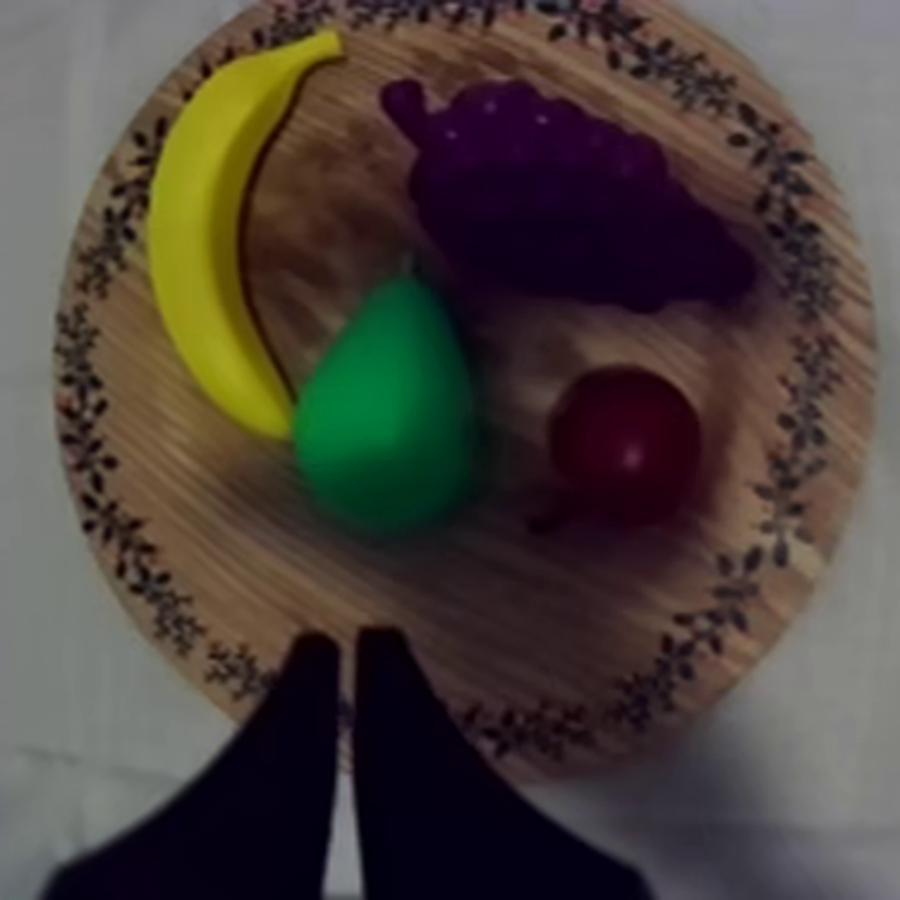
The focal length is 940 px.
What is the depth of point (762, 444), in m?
0.288
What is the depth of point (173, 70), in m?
0.336
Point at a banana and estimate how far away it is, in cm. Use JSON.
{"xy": [240, 104], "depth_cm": 30.7}
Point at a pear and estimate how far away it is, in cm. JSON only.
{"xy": [384, 420], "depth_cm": 27.7}
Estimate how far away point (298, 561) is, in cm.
33.9
